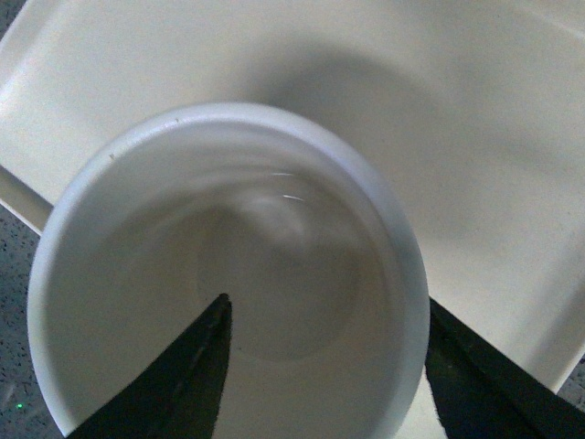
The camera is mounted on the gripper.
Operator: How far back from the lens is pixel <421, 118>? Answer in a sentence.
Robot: Relative to the camera, pixel <421, 118> sits at a depth of 154 mm.
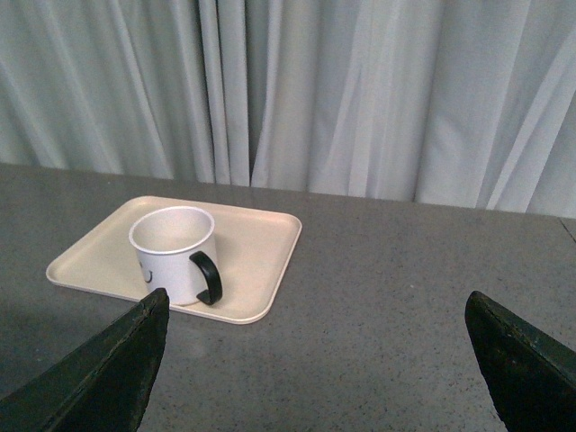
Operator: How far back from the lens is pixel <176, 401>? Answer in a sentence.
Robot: Relative to the camera, pixel <176, 401> sits at a depth of 319 mm.
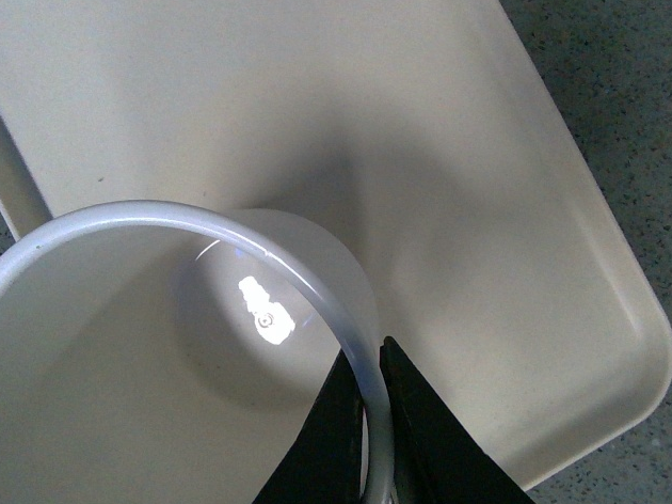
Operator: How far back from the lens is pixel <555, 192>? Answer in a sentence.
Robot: Relative to the camera, pixel <555, 192> sits at a depth of 178 mm.
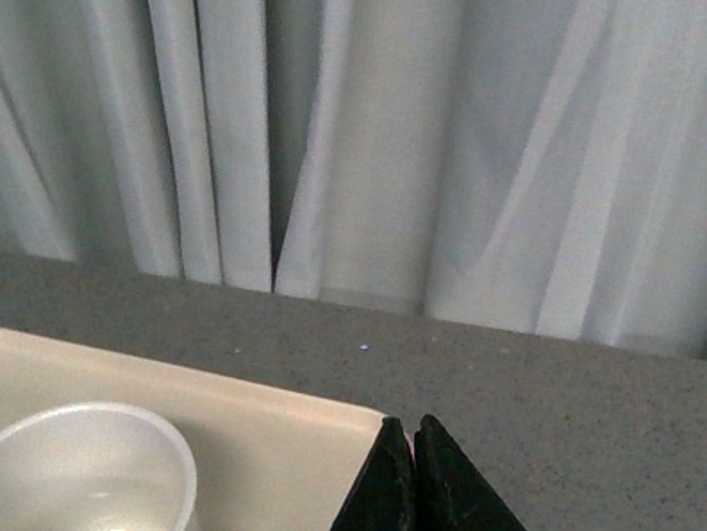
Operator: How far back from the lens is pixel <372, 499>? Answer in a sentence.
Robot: Relative to the camera, pixel <372, 499> sits at a depth of 79 mm.
